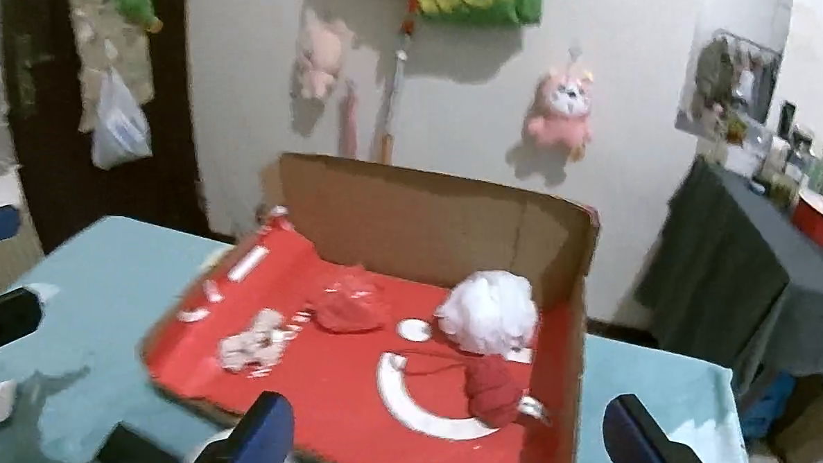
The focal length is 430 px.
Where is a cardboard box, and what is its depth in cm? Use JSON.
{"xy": [420, 228], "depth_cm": 45.5}
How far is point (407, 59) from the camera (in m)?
1.150
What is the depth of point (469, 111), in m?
1.199
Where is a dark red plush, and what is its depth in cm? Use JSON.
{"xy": [493, 394], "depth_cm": 34.0}
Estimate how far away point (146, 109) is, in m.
1.176
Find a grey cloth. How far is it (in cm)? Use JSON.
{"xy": [740, 291], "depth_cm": 70.2}
